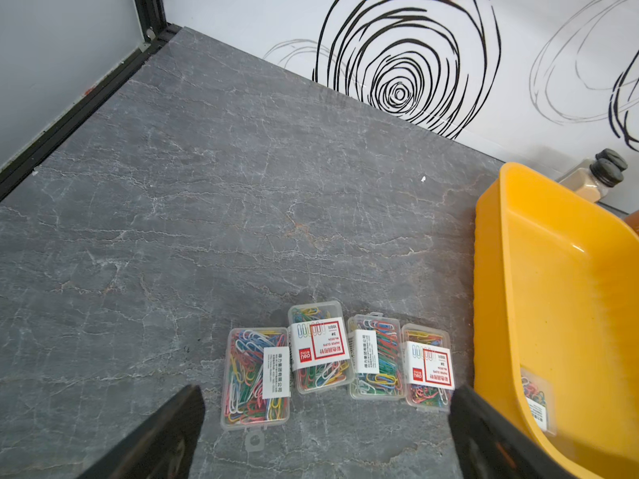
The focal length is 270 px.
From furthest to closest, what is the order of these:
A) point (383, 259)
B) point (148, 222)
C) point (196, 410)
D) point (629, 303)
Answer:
point (629, 303) > point (383, 259) > point (148, 222) > point (196, 410)

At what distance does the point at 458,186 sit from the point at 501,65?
0.20 m

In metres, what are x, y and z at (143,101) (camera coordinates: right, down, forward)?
(-0.222, -0.163, 0.348)

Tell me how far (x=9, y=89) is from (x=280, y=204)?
12.09 inches

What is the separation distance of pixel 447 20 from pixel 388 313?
43.0 centimetres

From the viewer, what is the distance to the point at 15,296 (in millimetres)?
219

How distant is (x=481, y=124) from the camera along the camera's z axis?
0.52 metres

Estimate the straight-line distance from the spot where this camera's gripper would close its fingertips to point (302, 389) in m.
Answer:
0.14

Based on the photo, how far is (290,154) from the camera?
1.223 feet

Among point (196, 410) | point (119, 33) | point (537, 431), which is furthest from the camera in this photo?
point (119, 33)

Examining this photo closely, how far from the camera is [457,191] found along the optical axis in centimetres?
43.5

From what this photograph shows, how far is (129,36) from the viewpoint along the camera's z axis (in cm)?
43.9

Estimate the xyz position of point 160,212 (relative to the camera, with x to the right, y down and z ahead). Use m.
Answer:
(-0.164, -0.025, 0.283)

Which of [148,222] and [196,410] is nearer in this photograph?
[196,410]

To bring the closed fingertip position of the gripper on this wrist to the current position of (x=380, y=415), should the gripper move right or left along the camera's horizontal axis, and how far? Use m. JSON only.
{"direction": "right", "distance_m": 0.054}

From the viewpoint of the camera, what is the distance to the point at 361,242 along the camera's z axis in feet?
1.09

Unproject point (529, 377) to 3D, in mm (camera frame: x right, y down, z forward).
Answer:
(225, 138, 277)

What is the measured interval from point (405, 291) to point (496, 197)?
0.17 m

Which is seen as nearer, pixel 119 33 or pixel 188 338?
pixel 188 338

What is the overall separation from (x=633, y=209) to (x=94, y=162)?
0.99 m

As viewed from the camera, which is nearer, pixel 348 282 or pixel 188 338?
pixel 188 338

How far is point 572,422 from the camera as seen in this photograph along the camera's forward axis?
0.941 ft

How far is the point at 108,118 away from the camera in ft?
1.06

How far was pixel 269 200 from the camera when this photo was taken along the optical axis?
327mm

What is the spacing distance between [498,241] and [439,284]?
82 mm

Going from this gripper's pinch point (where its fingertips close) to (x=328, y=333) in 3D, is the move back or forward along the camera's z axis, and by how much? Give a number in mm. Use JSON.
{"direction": "forward", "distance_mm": 147}

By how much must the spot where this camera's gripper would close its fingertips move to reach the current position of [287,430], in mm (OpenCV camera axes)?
(-29, 97, 127)
